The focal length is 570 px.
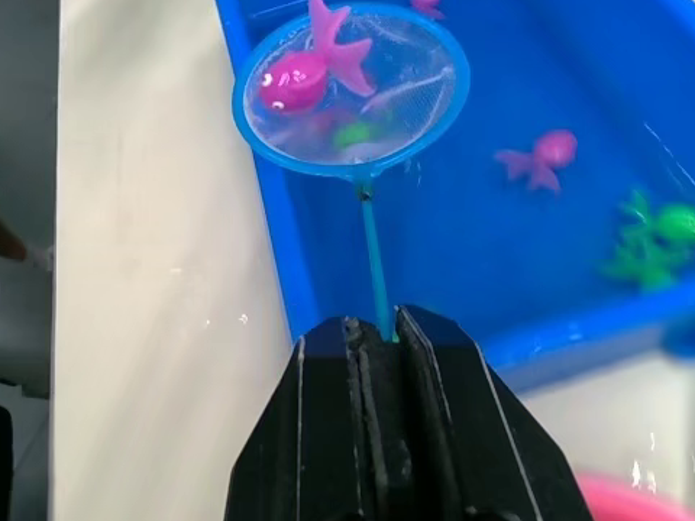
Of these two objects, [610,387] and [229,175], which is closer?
[610,387]

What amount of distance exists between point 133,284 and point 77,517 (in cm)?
11.4

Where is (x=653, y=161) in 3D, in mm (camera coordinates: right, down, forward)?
(138, -45, 255)

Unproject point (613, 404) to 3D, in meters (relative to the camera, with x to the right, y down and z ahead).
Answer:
(0.107, 0.058, 0.226)

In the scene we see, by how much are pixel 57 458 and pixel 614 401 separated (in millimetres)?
244

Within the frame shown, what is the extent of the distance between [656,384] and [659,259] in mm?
51

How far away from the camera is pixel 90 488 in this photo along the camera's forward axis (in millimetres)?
246

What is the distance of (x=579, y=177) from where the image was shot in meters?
0.259

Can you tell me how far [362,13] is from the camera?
7.53 inches

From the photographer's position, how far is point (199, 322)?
27.8cm

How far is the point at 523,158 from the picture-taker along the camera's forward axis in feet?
0.870

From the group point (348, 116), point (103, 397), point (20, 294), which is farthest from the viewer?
point (20, 294)

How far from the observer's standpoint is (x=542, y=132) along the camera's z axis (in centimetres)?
27.5

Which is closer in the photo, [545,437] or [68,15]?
[545,437]

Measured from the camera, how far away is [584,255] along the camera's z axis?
0.240 metres

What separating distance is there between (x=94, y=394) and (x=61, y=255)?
0.296 ft

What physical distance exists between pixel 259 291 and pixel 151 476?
9.7 cm

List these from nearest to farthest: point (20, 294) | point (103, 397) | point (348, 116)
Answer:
point (348, 116)
point (103, 397)
point (20, 294)

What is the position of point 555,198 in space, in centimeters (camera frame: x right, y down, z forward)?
(9.3, -2.8, 25.4)

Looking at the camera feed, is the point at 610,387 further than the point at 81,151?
No

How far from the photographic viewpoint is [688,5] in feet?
0.743

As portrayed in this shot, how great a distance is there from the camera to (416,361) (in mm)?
71

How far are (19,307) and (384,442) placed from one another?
444 mm
